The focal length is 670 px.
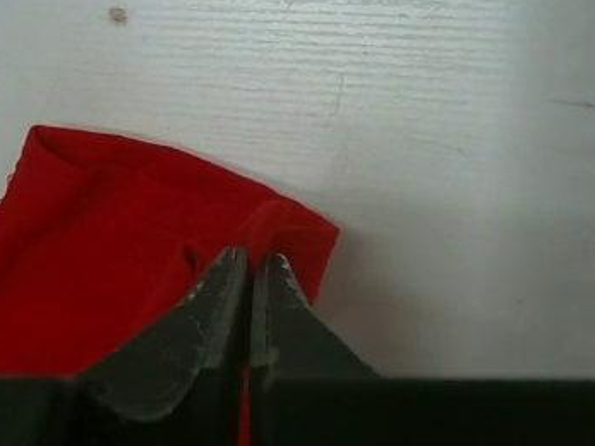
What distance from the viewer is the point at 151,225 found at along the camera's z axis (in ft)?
0.717

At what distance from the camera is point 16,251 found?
22.4cm

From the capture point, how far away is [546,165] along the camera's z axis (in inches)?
7.91

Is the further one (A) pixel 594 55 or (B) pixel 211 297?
(A) pixel 594 55

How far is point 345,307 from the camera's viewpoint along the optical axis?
215 mm

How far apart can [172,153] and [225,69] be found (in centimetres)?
3.2

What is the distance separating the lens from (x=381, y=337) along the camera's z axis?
21.5cm

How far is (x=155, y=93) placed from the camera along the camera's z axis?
216 mm

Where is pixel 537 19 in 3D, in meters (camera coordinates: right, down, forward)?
(0.070, -0.060, 0.196)

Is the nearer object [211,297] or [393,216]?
[211,297]

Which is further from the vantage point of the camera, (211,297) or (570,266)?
(570,266)

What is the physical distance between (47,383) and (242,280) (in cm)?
9.2

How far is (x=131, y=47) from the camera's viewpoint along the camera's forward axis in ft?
0.707

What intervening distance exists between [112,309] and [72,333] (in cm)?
1.7

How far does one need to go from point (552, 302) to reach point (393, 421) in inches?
7.34

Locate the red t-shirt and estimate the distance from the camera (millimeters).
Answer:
(74, 239), 223 millimeters

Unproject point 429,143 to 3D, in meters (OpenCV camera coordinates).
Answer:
(0.040, -0.024, 0.205)

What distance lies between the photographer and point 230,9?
209mm
